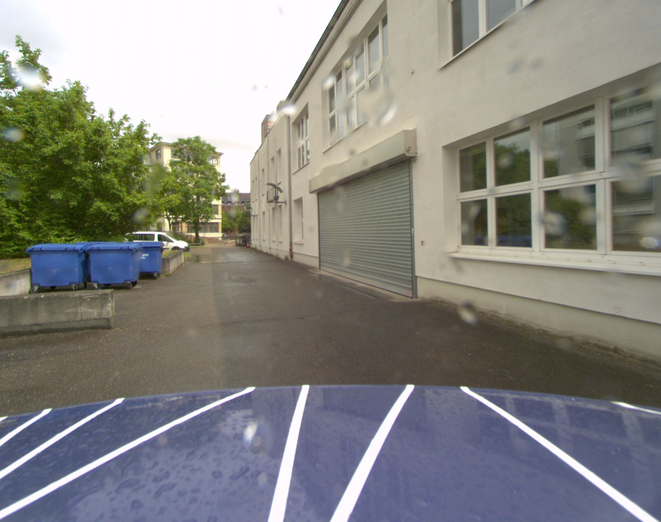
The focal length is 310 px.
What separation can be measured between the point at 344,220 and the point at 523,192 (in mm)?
6068

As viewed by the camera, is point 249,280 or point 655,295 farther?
point 249,280

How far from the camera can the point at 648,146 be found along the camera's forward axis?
17.9ft

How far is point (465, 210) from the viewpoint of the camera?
6384mm

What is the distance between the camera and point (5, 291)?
672 cm

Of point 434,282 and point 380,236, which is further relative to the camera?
point 380,236

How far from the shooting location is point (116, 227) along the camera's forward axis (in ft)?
44.9

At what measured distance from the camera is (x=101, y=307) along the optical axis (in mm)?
4406

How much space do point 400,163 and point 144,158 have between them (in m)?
11.3

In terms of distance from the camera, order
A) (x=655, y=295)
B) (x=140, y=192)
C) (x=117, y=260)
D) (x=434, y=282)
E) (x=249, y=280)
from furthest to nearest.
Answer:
(x=140, y=192), (x=249, y=280), (x=117, y=260), (x=434, y=282), (x=655, y=295)

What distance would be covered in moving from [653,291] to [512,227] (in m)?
4.83

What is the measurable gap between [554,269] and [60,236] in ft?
49.0

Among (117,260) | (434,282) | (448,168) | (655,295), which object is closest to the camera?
(655,295)

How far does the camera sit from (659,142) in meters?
5.26

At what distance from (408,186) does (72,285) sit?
356 inches

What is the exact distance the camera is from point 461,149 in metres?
5.84

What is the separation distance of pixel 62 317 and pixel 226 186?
134 ft

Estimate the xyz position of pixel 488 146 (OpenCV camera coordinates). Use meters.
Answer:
(2.72, -2.00, 5.44)

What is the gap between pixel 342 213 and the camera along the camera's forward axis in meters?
10.5

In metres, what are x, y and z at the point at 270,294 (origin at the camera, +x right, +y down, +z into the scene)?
(-1.71, 0.92, 8.77)

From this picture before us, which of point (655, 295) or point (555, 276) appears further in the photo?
point (555, 276)

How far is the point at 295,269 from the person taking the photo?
14740mm

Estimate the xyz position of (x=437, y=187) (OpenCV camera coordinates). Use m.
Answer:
(2.09, -1.48, 6.20)
